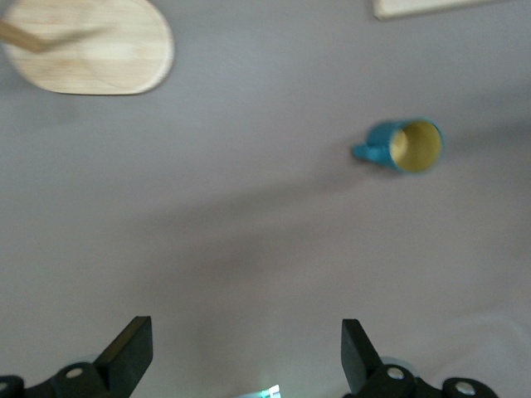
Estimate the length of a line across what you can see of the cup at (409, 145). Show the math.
Real size ≈ 13.1 cm
Edges: (353, 145), (443, 145)
Apparent size = 443 - 353 = 90 px
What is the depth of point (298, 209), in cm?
54.9
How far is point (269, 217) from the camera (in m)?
0.546
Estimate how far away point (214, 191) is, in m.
0.525
